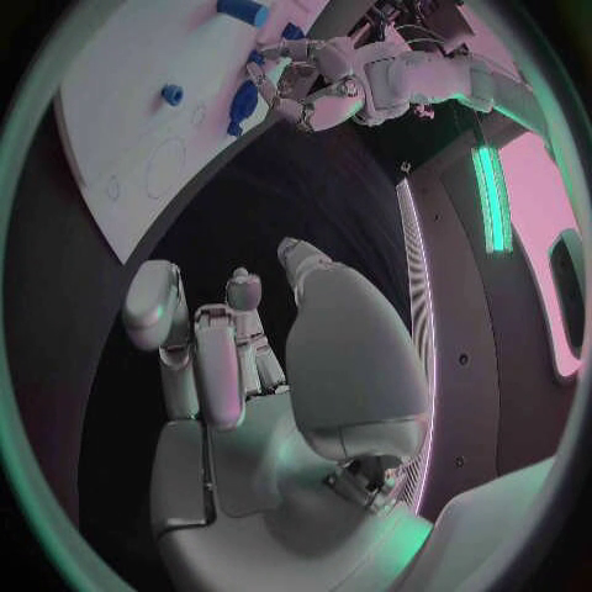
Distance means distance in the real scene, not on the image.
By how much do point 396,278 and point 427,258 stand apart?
69.1 cm

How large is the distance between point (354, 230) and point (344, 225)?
12.1 centimetres

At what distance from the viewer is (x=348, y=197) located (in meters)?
1.227

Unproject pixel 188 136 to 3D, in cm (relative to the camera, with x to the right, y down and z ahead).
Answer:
(-12.7, -15.5, 14.3)

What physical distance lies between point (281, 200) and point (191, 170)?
65.4 centimetres

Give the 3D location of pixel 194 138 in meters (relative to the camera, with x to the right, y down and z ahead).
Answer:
(-0.127, -0.163, 0.156)

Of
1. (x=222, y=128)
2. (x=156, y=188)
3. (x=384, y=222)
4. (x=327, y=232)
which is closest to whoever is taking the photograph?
(x=156, y=188)

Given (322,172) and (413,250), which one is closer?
(322,172)

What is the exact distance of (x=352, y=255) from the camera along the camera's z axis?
108.6cm

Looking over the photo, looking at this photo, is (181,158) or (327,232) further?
(327,232)

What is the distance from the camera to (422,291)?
165.2 centimetres

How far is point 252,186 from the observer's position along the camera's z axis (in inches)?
27.73

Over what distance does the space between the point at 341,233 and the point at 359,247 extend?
0.218 metres

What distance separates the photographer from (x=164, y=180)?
15.2 cm

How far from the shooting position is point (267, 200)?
74.4cm

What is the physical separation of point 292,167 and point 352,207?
0.584 meters

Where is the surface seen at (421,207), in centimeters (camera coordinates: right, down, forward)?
(194.8, -106.8, 194.7)

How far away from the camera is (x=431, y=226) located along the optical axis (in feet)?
5.696

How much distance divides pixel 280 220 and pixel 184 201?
1.841ft

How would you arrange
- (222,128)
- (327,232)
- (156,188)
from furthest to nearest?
(327,232), (222,128), (156,188)

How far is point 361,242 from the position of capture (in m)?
1.212

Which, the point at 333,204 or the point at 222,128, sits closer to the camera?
the point at 222,128

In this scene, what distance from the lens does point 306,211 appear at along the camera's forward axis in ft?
2.930
